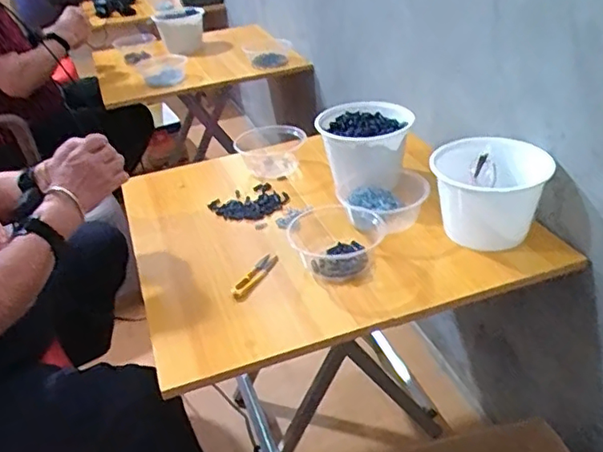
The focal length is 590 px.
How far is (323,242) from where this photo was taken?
92.7 cm

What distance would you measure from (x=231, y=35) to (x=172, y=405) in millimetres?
1563

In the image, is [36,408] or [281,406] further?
[281,406]

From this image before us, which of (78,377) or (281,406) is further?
(281,406)

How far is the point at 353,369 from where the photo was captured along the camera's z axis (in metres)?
1.325

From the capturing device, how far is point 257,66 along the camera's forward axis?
5.810 ft

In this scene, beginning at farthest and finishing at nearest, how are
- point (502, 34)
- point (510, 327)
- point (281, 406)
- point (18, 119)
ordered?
point (18, 119) > point (281, 406) > point (510, 327) > point (502, 34)

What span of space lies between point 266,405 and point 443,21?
34.88 inches

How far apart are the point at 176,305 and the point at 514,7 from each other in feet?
2.144

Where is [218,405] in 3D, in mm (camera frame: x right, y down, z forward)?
(-181, 392, 1277)

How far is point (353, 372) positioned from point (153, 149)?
5.308 feet

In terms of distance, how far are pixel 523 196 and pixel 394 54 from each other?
0.527 m

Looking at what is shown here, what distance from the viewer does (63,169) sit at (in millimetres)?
925

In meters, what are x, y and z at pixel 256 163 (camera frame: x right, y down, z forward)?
(-0.091, -0.128, 1.195)

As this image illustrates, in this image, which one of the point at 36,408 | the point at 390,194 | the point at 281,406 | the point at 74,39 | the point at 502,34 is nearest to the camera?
the point at 36,408

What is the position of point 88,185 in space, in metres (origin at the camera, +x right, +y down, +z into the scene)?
(-0.326, -0.062, 0.898)

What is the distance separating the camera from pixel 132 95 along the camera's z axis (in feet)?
6.110

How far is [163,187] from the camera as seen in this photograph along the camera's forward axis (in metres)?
1.192

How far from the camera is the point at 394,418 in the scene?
1.302 m

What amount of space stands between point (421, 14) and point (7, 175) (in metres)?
0.833

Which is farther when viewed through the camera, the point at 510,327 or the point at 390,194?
the point at 510,327

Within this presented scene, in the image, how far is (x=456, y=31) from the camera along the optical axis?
1.017 metres

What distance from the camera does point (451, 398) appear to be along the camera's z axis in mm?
1398
